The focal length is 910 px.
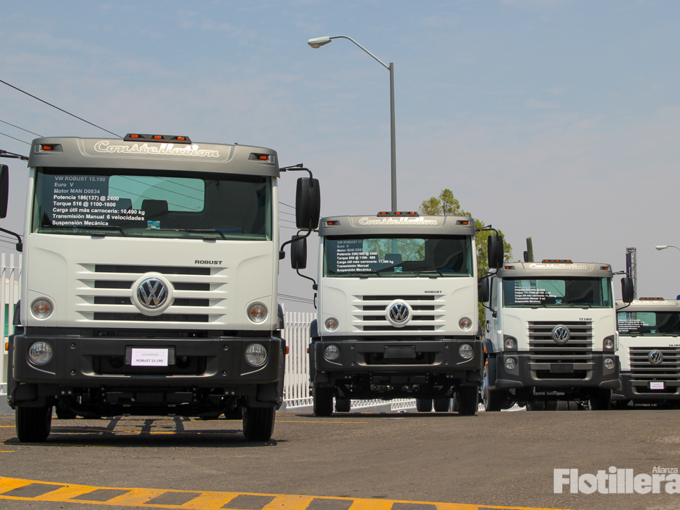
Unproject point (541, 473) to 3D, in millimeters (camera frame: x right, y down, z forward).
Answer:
(1587, 1719, 7156)

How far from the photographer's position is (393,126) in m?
22.0

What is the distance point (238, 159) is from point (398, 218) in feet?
17.7

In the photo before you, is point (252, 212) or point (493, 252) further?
point (493, 252)

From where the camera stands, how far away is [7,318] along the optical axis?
1456cm

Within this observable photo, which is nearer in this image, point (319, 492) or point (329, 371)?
point (319, 492)

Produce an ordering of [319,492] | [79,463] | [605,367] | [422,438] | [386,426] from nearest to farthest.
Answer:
[319,492]
[79,463]
[422,438]
[386,426]
[605,367]

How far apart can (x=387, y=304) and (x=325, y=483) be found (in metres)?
6.87

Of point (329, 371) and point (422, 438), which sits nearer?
point (422, 438)

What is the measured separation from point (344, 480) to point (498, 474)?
4.08 feet

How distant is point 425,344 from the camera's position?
1339 cm

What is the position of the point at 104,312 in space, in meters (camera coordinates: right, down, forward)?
(-2.19, 0.53, 8.48)

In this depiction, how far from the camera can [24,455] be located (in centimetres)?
812

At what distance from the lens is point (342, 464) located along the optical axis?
25.7 feet

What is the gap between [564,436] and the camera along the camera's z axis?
1039 cm

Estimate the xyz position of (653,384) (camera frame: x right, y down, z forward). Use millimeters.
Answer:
(7132, 2932, 20637)

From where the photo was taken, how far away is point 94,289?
8.47 metres

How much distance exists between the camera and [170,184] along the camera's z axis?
8.81 meters

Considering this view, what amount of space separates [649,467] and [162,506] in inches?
159

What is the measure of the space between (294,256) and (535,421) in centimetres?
423

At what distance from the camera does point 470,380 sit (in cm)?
1362

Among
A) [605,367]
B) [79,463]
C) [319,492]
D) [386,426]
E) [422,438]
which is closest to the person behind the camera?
[319,492]

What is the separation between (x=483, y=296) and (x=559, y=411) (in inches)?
119
